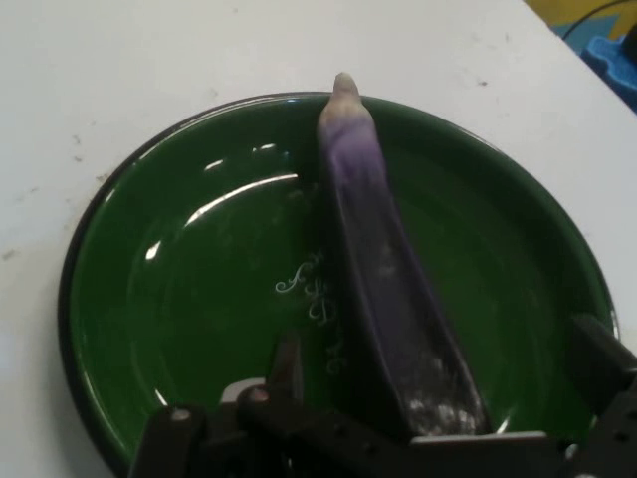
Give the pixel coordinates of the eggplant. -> (378, 259)
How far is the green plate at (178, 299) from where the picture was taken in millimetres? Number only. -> 261
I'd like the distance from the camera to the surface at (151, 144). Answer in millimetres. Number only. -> 274
